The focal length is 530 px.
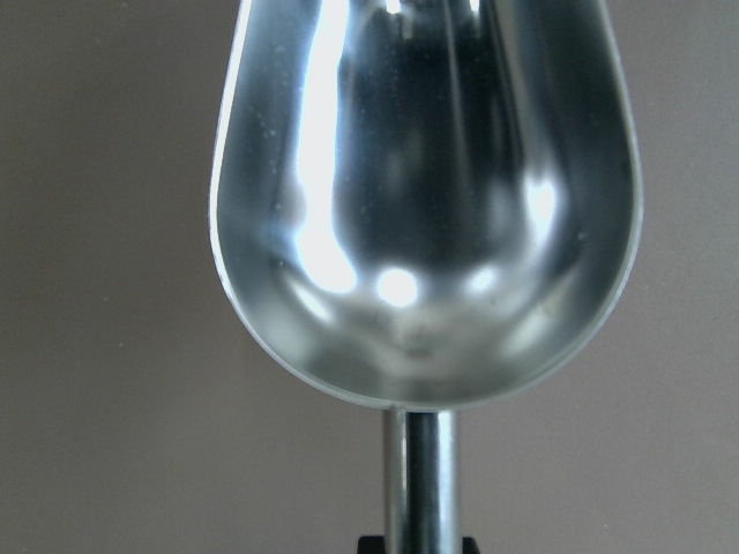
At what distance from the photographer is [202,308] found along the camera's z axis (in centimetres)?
21.0

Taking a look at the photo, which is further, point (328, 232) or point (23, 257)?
point (23, 257)

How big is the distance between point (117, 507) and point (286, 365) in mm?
160

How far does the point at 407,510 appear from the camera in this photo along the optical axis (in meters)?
0.108

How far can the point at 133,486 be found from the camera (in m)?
0.225

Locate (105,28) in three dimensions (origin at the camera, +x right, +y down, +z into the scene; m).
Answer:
(-0.094, -0.088, 0.190)

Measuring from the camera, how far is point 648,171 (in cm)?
19.9

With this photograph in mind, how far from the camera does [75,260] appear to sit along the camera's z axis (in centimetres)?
20.6

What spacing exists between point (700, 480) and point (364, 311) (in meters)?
0.186

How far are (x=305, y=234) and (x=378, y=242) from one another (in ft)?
0.060

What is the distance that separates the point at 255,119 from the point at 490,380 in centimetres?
8.5

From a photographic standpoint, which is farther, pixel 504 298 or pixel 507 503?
pixel 507 503

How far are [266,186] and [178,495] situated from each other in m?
0.158

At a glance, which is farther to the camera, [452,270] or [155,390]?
[155,390]

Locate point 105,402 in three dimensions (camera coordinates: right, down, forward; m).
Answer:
(-0.108, 0.052, 0.217)

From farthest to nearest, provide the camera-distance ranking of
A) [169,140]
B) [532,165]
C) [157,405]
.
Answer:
[157,405]
[169,140]
[532,165]

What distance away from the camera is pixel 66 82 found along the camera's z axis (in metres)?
0.193

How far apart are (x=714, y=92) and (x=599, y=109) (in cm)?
7.2

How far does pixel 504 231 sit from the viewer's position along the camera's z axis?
137 mm

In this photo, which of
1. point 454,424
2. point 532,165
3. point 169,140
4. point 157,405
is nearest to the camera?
point 454,424

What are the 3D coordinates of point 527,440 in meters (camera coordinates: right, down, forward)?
(0.064, 0.068, 0.220)

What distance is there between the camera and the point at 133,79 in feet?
0.633

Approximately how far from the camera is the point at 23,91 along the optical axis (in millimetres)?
194
